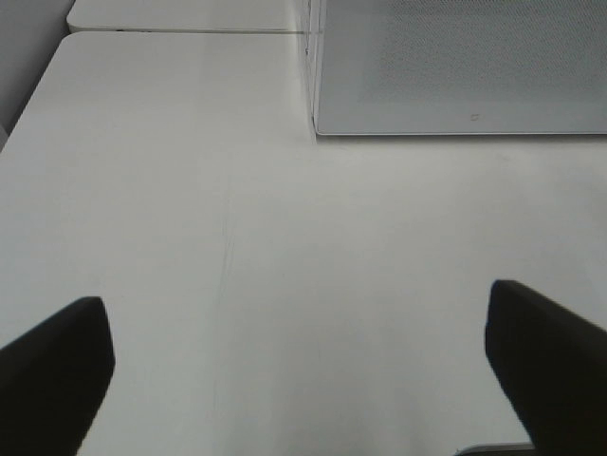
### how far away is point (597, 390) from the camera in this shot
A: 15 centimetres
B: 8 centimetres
B

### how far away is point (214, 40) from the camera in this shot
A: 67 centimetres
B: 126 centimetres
A

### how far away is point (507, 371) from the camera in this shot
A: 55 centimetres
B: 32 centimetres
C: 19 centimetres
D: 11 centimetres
D

